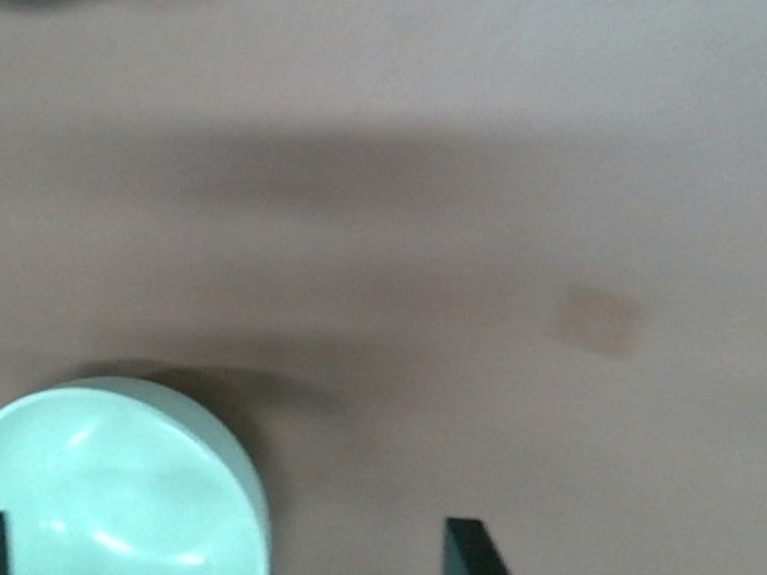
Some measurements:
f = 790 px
Prompt: fingertips to the green bowl located at (118, 533), forward component along the tool axis only?
A) 35.3 cm B) 17.9 cm
Response: B)

Prompt: In this picture, the green bowl located at (118, 533) is left of the gripper or right?
A) left B) right
Response: A)

